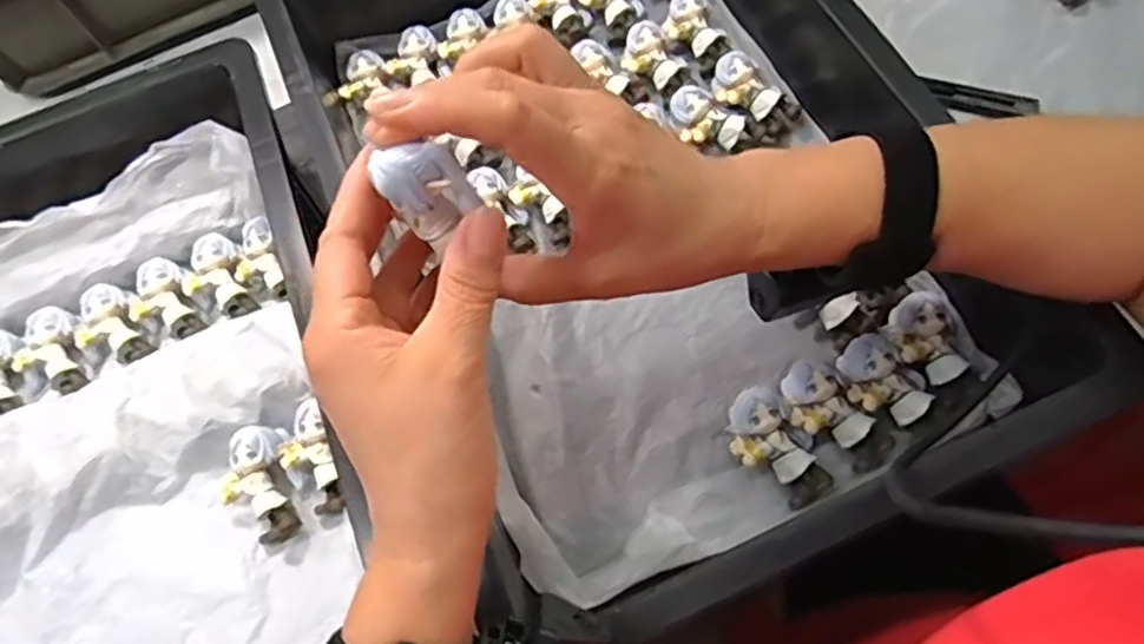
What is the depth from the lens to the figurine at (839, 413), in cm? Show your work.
Opposite edges: (779, 391), (889, 391)
Actual size across the line of sight ≈ 5.8 cm
Apparent size = 889 − 779 = 110 px
Focal length ≈ 750 px
Depth = focal length × actual size / apparent size = 750 × 5.8 / 110 = 39.5 cm
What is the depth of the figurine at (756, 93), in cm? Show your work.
Opposite edges: (717, 60), (789, 133)
Actual size across the line of sight ≈ 6.7 cm
Apparent size = √((789 − 717)² + (133 − 60)²) = 103 px
Depth = focal length × actual size / apparent size = 750 × 6.7 / 103 = 48.8 cm
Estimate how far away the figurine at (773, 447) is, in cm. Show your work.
Opposite edges: (738, 394), (812, 503)
Actual size across the line of sight ≈ 7.0 cm
Apparent size = √((812 − 738)² + (503 − 394)²) = 132 px
Depth = focal length × actual size / apparent size = 750 × 7.0 / 132 = 39.8 cm
